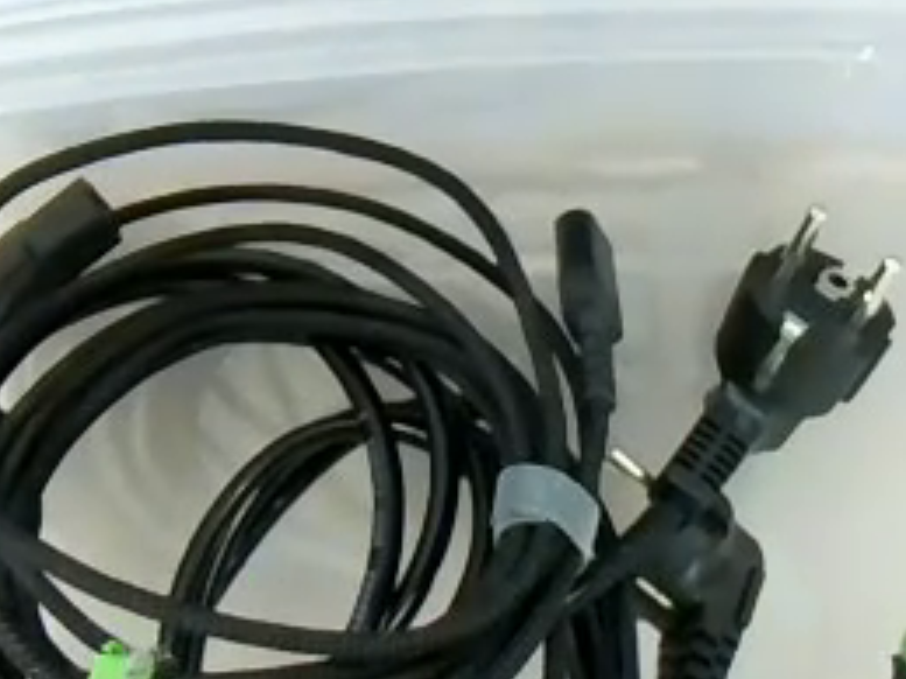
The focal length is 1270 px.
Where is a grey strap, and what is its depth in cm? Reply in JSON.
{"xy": [529, 491], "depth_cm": 23.2}
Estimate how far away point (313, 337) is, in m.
0.276
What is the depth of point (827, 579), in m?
0.307
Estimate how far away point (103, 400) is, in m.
0.278
